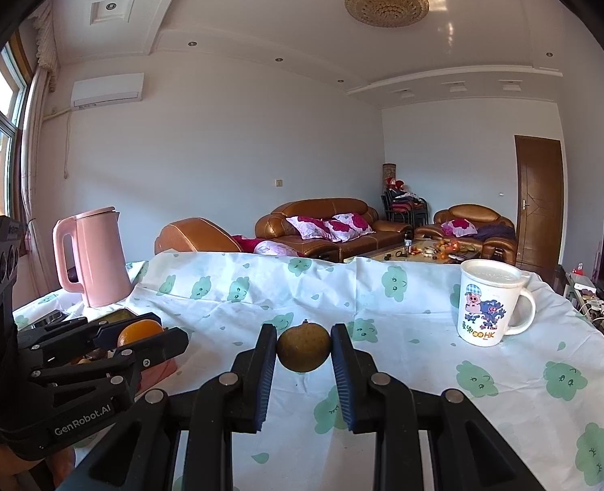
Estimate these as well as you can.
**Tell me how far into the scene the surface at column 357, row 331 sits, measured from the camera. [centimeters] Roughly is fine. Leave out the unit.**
32

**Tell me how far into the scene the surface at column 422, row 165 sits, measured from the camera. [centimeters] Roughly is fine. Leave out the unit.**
402

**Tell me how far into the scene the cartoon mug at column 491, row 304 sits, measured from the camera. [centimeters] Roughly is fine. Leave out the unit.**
23

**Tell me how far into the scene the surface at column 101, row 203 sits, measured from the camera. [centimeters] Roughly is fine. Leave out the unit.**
180

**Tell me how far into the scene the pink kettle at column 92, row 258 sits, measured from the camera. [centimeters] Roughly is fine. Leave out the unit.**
41

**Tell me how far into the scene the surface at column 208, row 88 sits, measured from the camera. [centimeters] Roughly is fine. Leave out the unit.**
234

